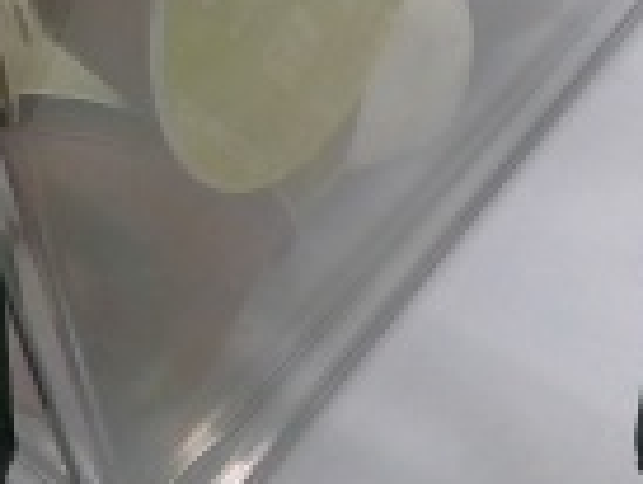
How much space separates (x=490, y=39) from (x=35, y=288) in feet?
0.40

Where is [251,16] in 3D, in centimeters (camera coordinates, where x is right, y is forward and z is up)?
(-0.8, 10.8, 2.4)

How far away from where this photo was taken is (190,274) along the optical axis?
12.0 centimetres

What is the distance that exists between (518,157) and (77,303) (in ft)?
0.46

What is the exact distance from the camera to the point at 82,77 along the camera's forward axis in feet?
0.28

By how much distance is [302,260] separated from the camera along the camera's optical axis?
152 mm

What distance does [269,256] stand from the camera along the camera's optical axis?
0.14 meters

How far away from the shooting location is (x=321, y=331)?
17.0 centimetres

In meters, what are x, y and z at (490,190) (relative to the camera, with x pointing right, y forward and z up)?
(0.032, 0.201, 0.010)

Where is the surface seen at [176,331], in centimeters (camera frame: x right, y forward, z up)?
(-1.8, 12.3, -1.1)

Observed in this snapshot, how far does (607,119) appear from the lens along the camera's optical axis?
217 millimetres

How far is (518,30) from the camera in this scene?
190mm

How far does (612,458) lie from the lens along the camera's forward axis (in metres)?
0.16

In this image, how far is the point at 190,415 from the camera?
0.450 feet
